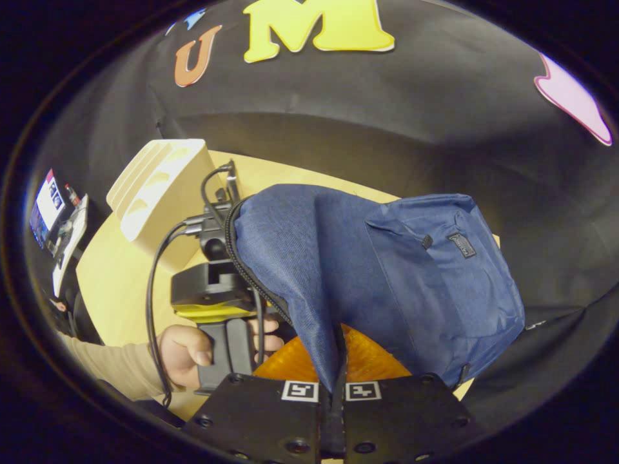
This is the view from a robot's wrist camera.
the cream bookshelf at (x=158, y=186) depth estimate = 30.9 centimeters
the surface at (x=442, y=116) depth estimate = 21.1 centimeters
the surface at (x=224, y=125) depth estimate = 50.5 centimeters
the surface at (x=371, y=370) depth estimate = 7.0 centimeters
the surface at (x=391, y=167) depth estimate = 35.1 centimeters
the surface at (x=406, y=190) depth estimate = 37.9 centimeters
